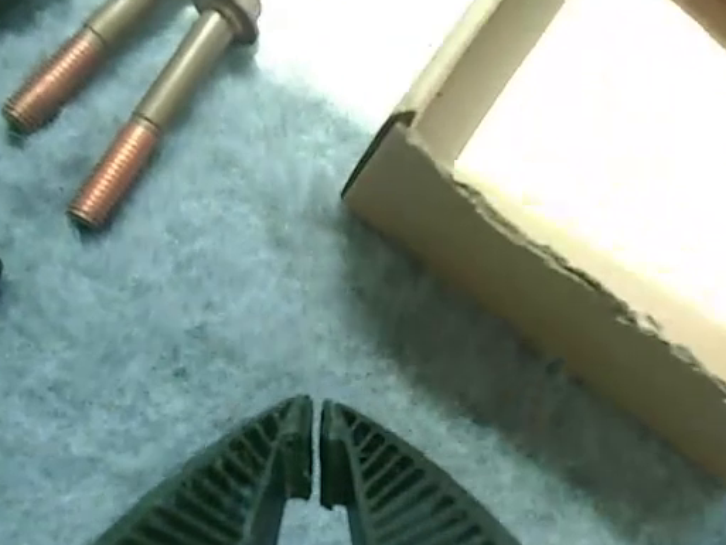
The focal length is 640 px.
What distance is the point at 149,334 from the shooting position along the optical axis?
6.19 inches

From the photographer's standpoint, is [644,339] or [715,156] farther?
[715,156]

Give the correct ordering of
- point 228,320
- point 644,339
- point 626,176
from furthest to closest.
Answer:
1. point 626,176
2. point 228,320
3. point 644,339

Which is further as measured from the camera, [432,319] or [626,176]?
[626,176]

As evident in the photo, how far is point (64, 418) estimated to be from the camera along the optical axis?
0.148 metres

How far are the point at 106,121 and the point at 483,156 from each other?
105 millimetres

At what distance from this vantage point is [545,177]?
0.197 metres

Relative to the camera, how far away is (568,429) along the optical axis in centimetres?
18.2

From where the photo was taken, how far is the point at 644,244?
0.202m

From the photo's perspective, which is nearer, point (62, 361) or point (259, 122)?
point (62, 361)

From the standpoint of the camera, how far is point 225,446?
108 mm

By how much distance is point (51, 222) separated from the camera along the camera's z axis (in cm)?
15.6

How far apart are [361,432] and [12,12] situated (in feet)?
0.456

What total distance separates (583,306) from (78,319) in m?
0.119

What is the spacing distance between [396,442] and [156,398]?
0.071 meters

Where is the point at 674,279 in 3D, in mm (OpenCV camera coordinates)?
(98, 2, 202)

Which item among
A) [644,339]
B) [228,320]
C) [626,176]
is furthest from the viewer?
[626,176]

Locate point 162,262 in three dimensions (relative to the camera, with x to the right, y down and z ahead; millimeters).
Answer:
(-51, -2, 162)

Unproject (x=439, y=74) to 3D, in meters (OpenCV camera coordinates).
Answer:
(0.016, -0.040, 0.132)

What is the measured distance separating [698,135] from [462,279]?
107 millimetres

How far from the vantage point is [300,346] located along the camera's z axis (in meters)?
0.167

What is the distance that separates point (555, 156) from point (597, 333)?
6.9 centimetres

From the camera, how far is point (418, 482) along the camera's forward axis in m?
0.101
